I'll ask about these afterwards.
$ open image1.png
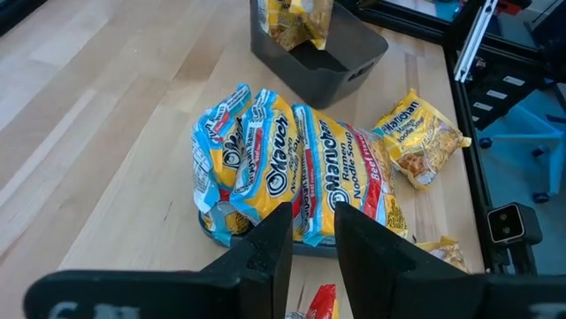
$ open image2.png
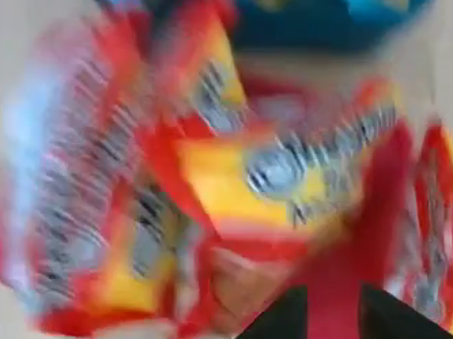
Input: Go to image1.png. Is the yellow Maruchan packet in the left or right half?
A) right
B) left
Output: A)
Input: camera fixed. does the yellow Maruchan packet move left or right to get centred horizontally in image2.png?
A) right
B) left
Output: A)
